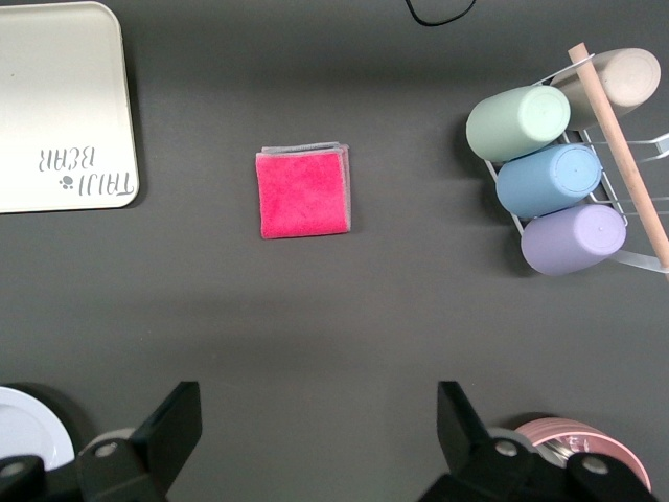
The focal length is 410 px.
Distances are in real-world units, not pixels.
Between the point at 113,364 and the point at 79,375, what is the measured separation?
59 mm

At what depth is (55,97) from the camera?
0.550 meters

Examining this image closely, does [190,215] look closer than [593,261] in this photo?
No

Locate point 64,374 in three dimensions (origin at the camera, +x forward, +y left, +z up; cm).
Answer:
(61.6, 42.0, -18.8)

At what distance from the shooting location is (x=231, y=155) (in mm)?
553

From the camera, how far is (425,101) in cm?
53.3

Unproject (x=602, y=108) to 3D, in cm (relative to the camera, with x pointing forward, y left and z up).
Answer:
(37.6, -24.9, 13.5)

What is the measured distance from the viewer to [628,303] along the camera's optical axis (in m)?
0.562

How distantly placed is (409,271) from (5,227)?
587 millimetres

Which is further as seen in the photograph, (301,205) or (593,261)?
(301,205)

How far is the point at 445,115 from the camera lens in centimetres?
53.4

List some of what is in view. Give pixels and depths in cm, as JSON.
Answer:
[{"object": "pink cloth", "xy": [303, 195], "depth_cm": 54.0}]

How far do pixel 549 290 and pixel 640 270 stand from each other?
0.414 feet

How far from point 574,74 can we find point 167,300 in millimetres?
579

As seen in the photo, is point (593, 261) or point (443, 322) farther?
point (443, 322)

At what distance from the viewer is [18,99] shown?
0.552m

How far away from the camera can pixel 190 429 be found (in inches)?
5.69

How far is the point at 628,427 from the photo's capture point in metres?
0.585
